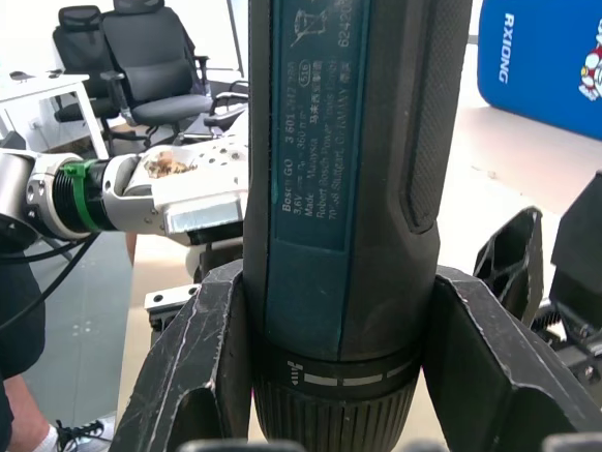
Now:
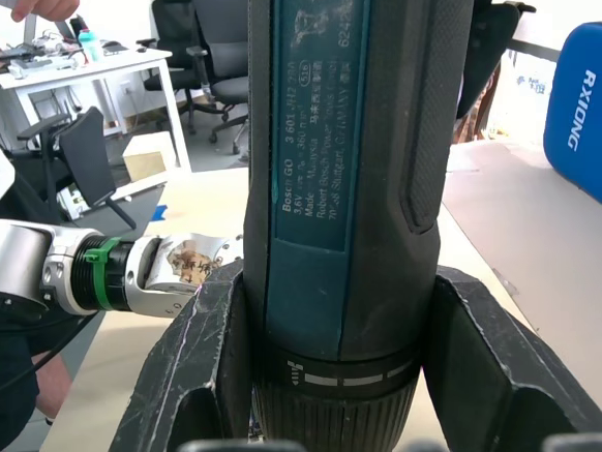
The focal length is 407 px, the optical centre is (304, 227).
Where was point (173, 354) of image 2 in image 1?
on the gripper
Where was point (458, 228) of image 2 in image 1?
hidden
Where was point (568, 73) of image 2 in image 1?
[491, 21]
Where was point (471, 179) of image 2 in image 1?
hidden
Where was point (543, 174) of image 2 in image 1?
[482, 110]
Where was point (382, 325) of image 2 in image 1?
on the gripper
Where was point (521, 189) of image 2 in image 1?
[470, 121]
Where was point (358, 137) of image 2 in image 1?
on the gripper
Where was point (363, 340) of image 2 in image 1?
on the gripper
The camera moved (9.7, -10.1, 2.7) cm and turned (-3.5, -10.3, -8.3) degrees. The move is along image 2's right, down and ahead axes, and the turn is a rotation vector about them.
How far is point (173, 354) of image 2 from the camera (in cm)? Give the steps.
Match in image 1: it moves with the camera, so can't triangulate
Depth by eye: about 6.1 cm
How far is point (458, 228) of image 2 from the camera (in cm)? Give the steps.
Match in image 1: hidden, so can't triangulate
Depth by eye: about 45.2 cm
